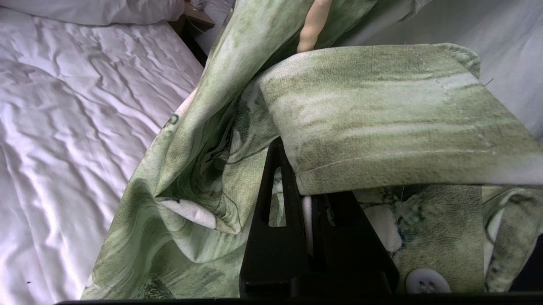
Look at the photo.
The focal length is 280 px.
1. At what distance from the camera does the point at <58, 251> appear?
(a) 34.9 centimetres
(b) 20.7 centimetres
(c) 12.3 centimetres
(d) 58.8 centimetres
(a) 34.9 centimetres
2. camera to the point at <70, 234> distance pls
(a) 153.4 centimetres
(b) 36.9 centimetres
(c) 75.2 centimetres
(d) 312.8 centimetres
(b) 36.9 centimetres
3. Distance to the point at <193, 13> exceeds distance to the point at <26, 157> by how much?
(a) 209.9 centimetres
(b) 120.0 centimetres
(b) 120.0 centimetres
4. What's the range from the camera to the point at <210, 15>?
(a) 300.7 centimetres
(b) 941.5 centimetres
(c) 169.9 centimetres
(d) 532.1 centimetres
(c) 169.9 centimetres
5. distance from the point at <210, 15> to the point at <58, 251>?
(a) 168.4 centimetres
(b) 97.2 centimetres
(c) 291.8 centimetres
(a) 168.4 centimetres
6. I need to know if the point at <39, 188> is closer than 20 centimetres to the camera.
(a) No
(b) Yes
(a) No
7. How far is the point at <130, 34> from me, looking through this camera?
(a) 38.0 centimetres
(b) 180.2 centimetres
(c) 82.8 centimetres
(c) 82.8 centimetres
